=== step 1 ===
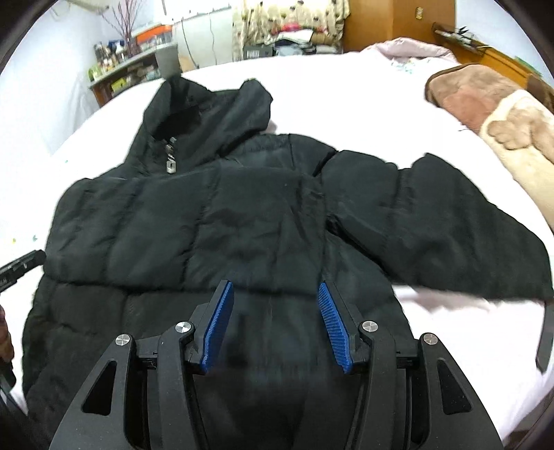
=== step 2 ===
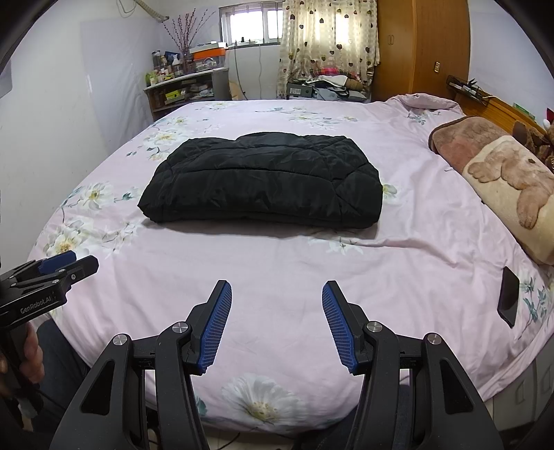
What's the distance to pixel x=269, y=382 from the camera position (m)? 0.207 m
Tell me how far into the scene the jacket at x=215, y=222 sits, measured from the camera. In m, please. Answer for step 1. 0.174 m
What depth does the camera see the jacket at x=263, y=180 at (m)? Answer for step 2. 0.363 m
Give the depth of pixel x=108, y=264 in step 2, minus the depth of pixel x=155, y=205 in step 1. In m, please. 0.126 m
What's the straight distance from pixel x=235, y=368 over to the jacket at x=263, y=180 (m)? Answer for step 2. 0.296 m
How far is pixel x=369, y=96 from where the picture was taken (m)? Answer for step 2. 1.471 m
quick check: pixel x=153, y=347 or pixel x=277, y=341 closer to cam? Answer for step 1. Pixel x=153, y=347
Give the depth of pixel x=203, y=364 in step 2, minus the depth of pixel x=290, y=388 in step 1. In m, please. -0.040 m
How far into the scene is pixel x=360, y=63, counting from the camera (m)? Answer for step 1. 0.657 m
